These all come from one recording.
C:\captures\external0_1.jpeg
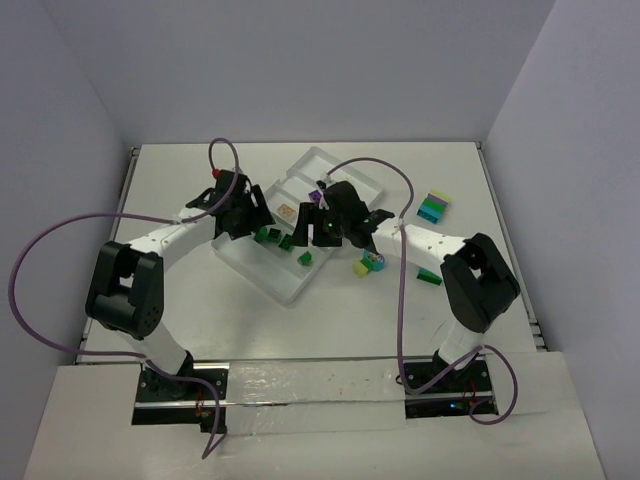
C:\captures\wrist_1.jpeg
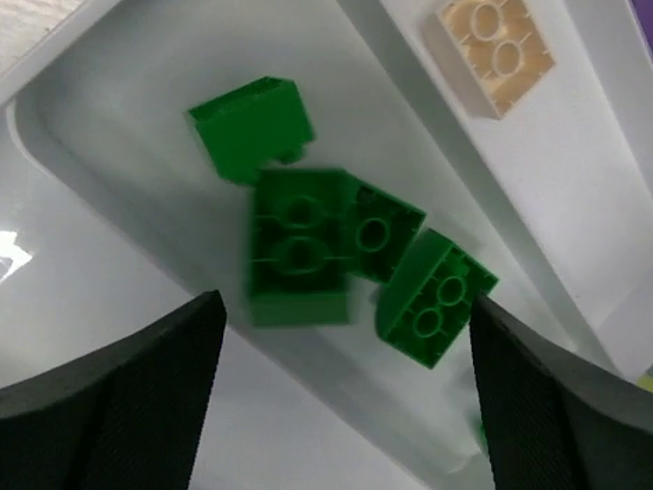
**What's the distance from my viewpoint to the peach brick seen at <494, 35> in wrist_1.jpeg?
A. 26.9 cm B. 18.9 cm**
B

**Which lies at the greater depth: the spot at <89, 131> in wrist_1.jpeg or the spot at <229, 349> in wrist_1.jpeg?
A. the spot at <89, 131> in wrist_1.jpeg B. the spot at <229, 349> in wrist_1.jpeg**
B

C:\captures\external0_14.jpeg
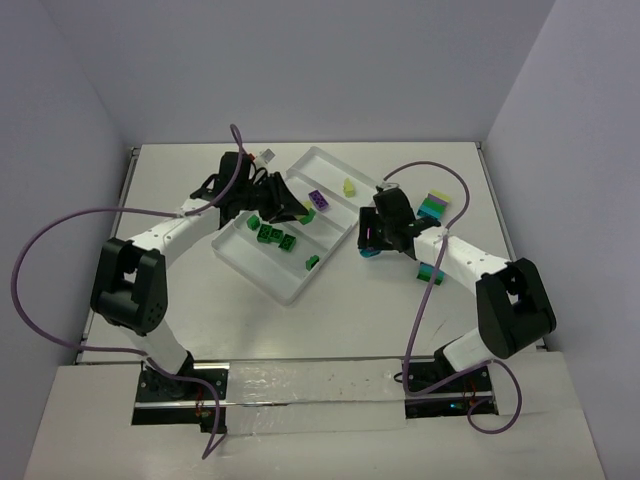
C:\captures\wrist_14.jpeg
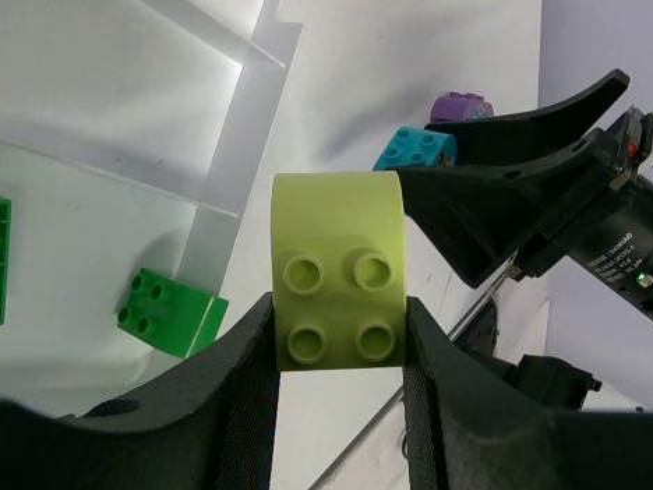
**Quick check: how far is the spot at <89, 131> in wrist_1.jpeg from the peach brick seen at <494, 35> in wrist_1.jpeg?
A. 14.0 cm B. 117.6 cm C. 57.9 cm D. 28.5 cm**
A

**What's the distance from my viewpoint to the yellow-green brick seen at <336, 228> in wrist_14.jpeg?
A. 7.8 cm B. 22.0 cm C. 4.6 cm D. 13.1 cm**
D

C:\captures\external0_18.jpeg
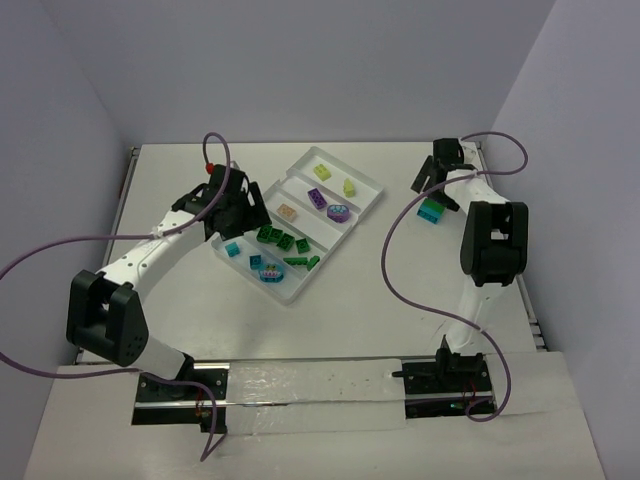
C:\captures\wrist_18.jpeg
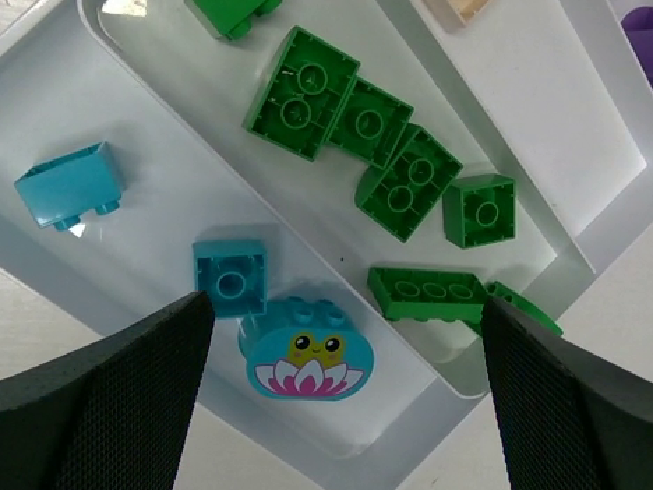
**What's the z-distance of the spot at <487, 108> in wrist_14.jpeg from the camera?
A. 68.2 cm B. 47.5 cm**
B

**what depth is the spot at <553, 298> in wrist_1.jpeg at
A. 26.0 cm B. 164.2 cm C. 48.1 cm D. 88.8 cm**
A

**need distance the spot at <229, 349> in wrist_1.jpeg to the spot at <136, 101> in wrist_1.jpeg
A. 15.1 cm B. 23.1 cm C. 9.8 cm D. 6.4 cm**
C

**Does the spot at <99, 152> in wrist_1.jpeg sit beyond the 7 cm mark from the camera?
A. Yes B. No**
A

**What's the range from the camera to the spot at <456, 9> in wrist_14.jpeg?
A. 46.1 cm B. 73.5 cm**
A

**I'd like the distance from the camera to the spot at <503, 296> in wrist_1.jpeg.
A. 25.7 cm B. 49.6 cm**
A

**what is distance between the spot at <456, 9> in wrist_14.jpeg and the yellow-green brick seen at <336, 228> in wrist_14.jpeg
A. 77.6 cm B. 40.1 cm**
B

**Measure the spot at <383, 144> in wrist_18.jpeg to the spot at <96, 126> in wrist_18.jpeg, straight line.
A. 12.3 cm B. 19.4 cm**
A

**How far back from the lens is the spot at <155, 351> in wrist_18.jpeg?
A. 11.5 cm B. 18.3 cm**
A

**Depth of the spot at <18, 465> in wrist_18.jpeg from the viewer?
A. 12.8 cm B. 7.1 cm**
B

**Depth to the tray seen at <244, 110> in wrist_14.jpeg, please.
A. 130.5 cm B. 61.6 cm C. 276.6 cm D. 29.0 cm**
D

